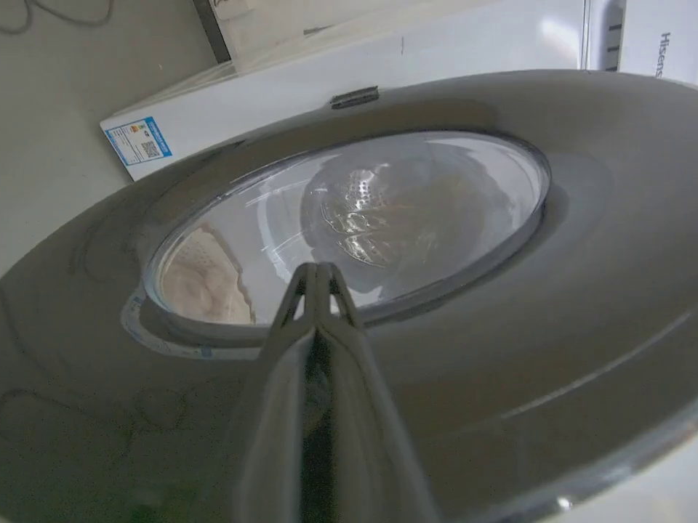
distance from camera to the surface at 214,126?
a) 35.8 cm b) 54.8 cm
b
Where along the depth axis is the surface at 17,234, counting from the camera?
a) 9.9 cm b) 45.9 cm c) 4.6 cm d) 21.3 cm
b
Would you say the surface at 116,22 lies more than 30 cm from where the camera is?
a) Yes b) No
a
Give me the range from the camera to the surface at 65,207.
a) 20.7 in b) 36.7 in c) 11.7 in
a
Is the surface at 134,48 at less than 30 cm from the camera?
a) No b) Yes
a
